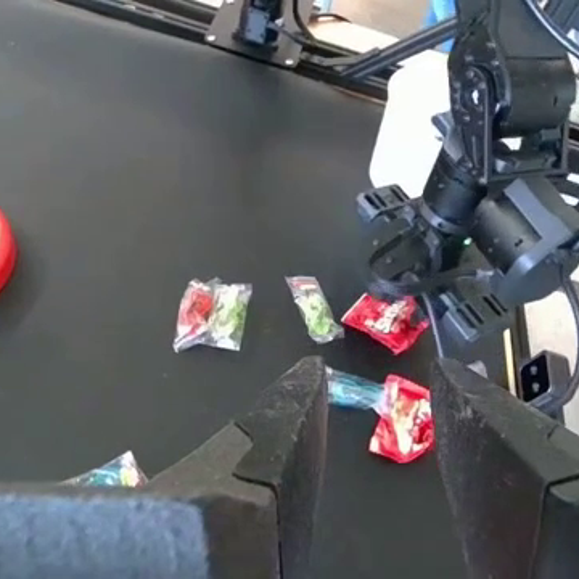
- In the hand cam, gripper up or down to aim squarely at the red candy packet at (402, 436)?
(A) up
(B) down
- B
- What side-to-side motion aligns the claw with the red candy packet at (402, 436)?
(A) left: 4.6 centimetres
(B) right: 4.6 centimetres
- B
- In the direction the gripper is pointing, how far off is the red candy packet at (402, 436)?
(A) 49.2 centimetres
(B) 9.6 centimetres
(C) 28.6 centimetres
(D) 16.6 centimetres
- C
